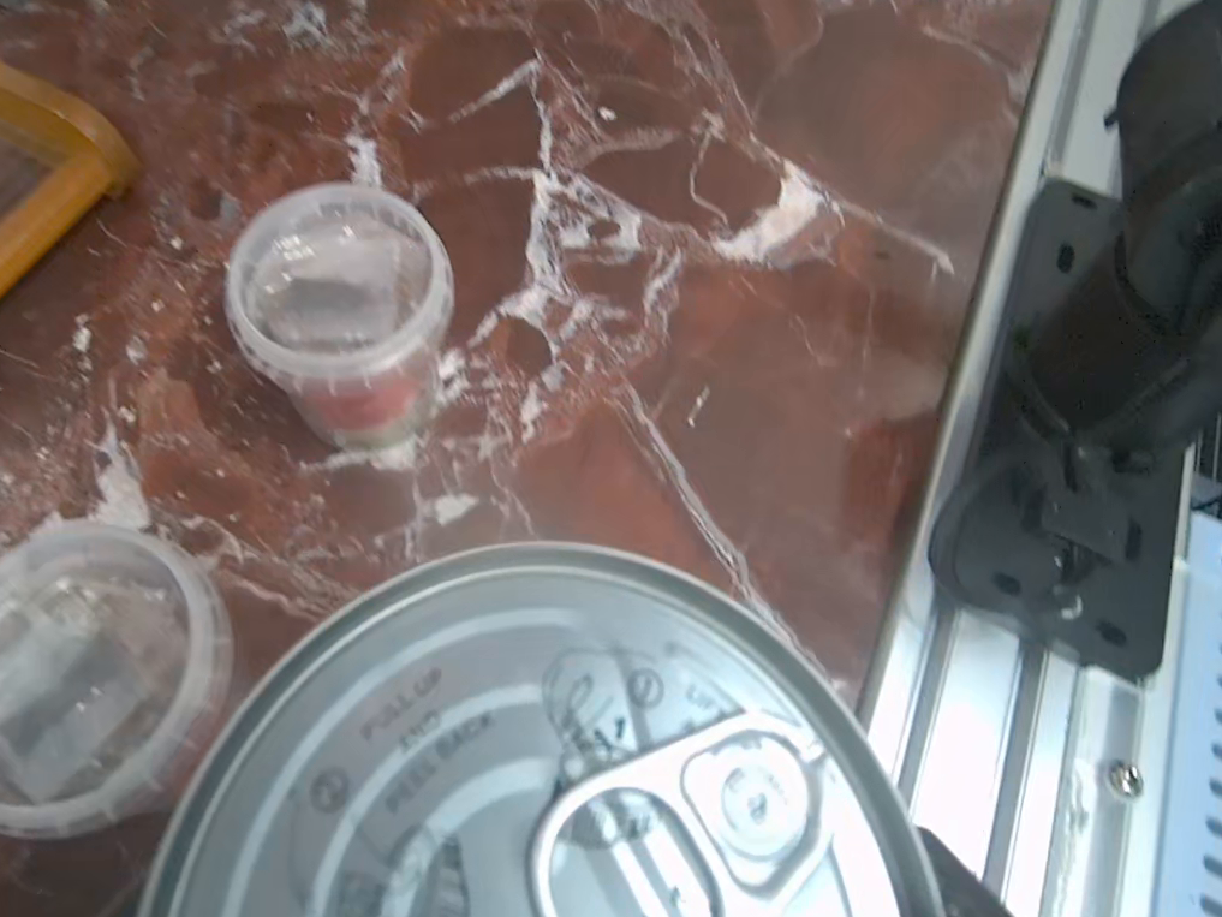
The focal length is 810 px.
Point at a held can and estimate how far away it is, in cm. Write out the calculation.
Pixel: (463, 770)
Endpoints: (161, 841), (925, 841)
Size in the image = 925 − 161 = 764 px
Actual size ≈ 7.4 cm
Distance = focal length × actual size / size in the image = 810 × 7.4 / 764 = 7.8 cm
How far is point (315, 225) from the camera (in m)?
0.264
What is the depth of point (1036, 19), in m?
0.430
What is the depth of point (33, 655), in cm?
20.2
